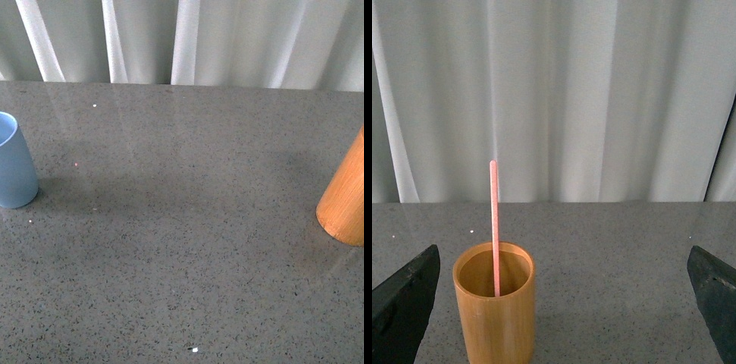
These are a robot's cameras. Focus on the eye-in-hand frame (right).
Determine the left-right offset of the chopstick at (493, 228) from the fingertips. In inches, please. 2.0 inches left
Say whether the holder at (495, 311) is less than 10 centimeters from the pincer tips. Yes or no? no
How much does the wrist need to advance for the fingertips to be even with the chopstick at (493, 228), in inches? 7.1 inches
